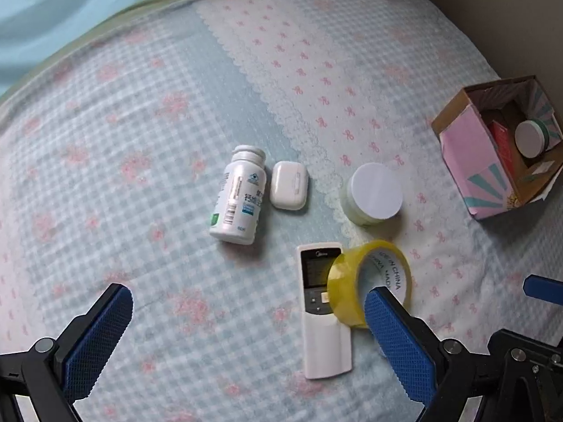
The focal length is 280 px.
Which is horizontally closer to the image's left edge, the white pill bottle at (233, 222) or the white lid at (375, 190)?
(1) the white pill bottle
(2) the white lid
1
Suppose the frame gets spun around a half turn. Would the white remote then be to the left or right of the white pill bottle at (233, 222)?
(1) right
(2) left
2
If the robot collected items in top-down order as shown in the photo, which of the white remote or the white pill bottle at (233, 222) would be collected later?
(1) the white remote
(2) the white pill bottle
1
